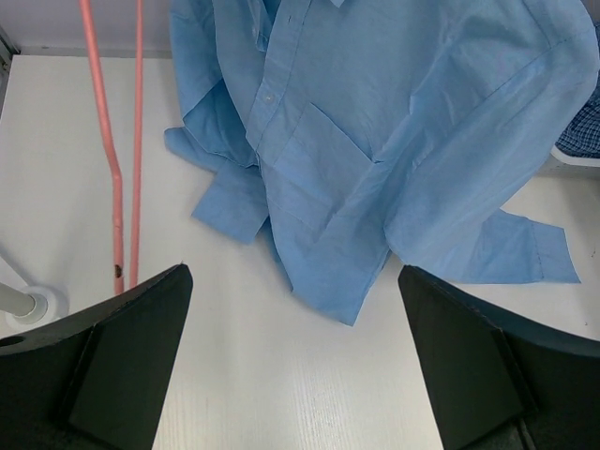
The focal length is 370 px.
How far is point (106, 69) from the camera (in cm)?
59.7
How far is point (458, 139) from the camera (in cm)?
29.9
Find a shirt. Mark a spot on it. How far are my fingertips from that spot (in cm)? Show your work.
Where the fingertips would meet: pixel (296, 275), depth: about 14.9 cm
Shirt: pixel (375, 141), depth: about 34.4 cm
Forward = object depth - fingertip depth = 34.4 - 14.9 = 19.5 cm
Right of the fingertips: about 7.2 cm
Down from the fingertips: about -10.2 cm
Total distance = sqrt(forward^2 + right^2 + down^2) = sqrt(19.5^2 + 7.2^2 + (-10.2)^2) = 23.2 cm
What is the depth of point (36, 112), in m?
0.55
